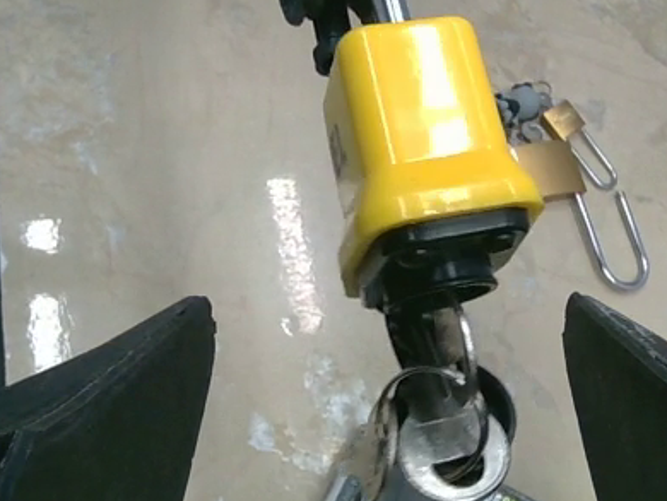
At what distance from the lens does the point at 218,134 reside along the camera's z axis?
491 mm

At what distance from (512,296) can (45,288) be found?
31.1 cm

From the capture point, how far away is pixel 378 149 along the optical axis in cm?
9.8

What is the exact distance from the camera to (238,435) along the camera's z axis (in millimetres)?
422

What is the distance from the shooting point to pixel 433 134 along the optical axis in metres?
0.097

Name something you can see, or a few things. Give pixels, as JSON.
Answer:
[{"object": "key ring", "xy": [443, 438]}]

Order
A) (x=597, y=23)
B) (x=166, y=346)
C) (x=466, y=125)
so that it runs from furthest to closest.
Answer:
(x=597, y=23)
(x=166, y=346)
(x=466, y=125)

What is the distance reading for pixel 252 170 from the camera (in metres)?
0.485

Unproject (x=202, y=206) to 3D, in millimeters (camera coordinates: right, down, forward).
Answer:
(-89, -31, 471)

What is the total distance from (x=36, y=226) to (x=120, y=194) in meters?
0.055

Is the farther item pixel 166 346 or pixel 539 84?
pixel 539 84

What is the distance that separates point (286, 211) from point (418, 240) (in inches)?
15.20

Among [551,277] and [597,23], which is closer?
[551,277]

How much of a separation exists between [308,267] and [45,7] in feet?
0.907

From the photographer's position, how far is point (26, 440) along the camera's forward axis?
0.077 metres

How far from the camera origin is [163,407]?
11.8 centimetres

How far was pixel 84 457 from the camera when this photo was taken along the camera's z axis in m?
0.090

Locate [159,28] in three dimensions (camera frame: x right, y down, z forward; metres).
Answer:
(-0.130, -0.168, 0.515)
